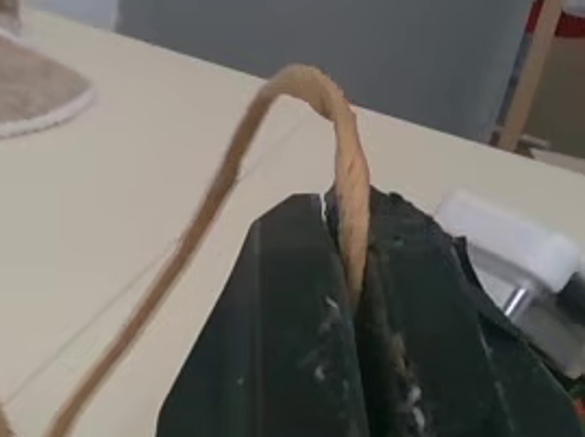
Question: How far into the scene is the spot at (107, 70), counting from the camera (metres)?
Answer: Roughly 0.728 metres.

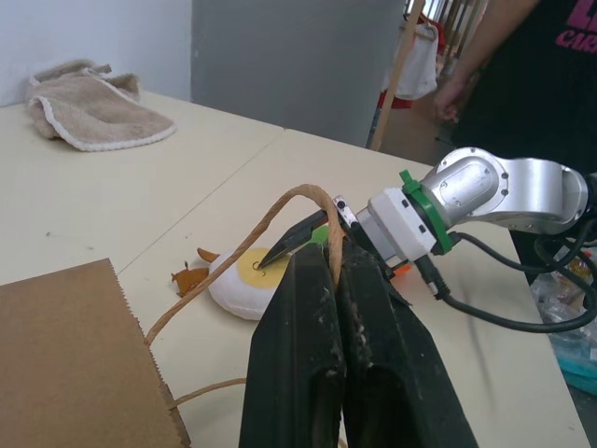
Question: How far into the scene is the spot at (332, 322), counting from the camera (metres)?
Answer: Roughly 0.062 metres.

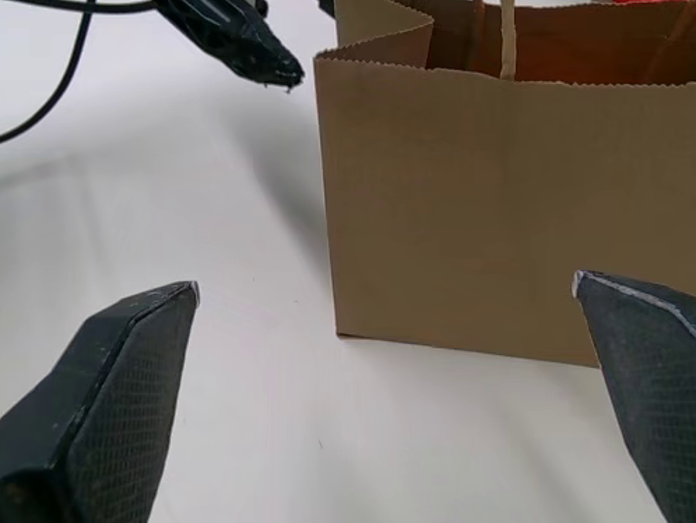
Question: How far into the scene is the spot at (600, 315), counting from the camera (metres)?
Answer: Roughly 0.096 metres.

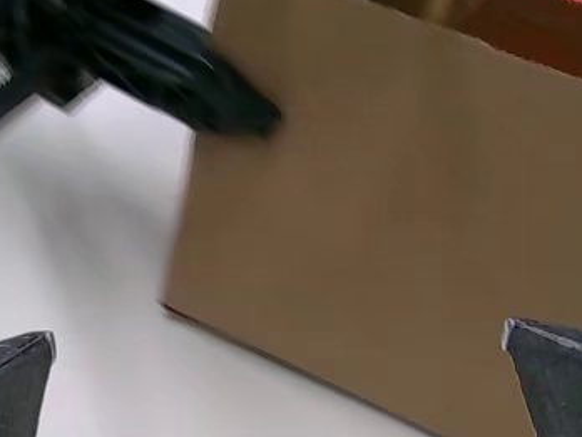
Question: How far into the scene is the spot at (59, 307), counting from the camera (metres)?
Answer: Roughly 0.267 metres.

